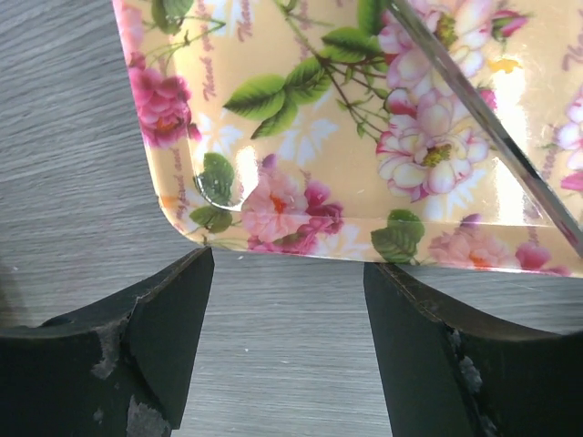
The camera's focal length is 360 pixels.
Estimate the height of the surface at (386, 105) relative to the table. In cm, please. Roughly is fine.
0 centimeters
